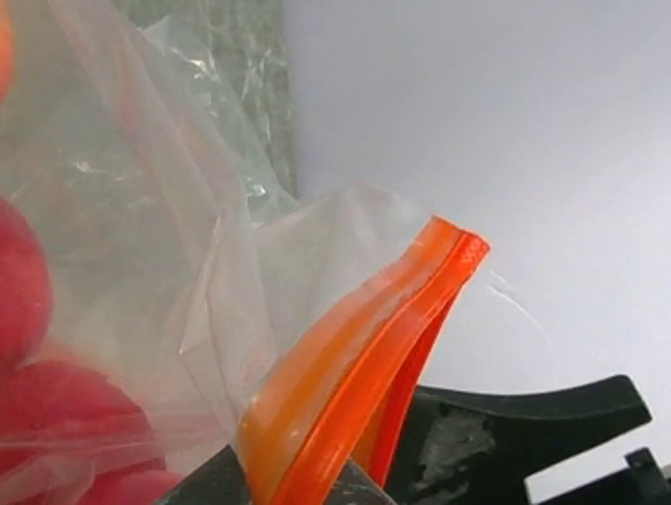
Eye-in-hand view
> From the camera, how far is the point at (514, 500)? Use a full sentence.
From the look of it, the point at (514, 500) is 9.8 in from the camera.
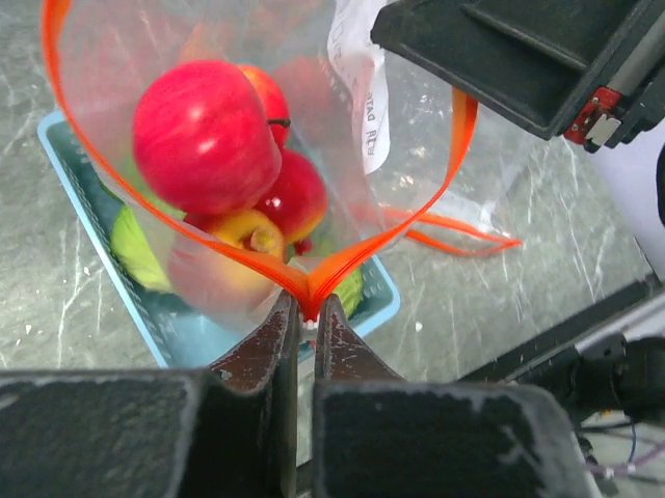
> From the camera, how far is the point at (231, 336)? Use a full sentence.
From the look of it, the point at (231, 336) is 15.9 in from the camera.
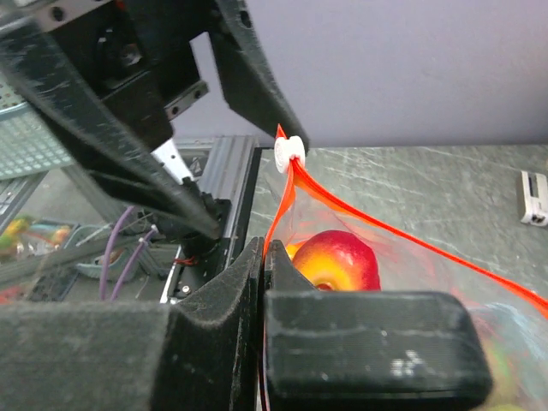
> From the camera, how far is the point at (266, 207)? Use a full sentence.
From the look of it, the point at (266, 207) is 24.9 in from the camera.
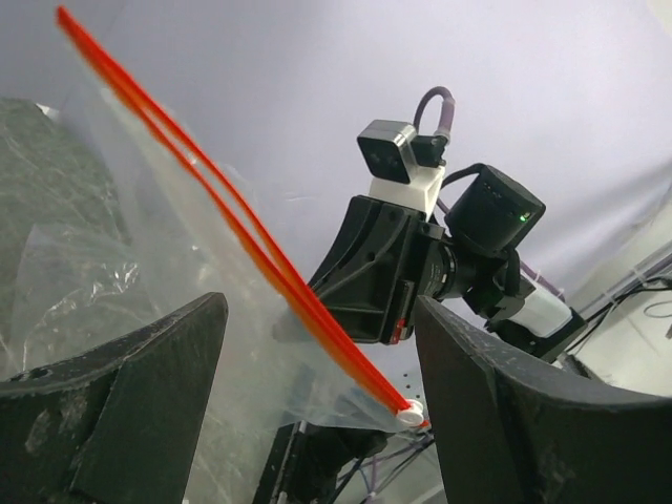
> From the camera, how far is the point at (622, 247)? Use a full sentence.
From the look of it, the point at (622, 247) is 31.8 in from the camera.
